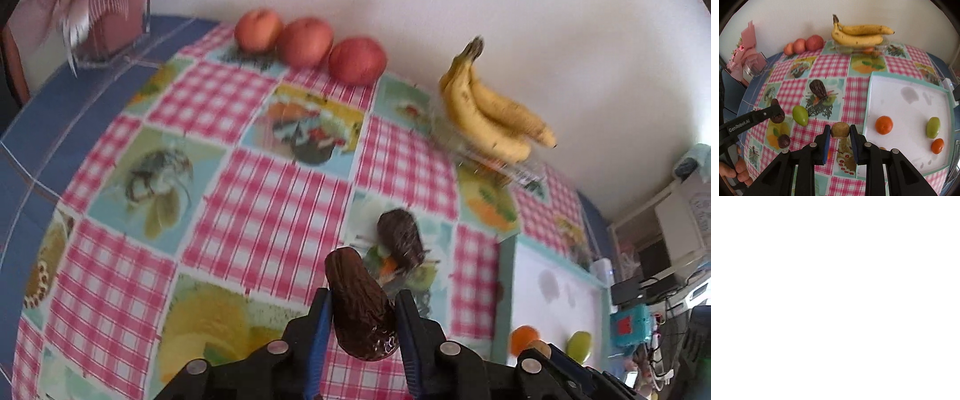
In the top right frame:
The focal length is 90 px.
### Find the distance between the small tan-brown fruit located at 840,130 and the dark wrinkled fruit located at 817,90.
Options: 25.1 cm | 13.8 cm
13.8 cm

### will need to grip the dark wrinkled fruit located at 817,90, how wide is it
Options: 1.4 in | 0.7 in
1.4 in

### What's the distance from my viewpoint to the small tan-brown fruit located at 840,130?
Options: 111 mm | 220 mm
111 mm

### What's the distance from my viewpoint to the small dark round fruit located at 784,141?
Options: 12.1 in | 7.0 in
7.0 in

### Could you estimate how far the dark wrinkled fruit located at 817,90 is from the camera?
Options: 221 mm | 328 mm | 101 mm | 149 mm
221 mm

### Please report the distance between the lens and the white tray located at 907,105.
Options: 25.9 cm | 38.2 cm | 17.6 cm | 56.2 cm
17.6 cm

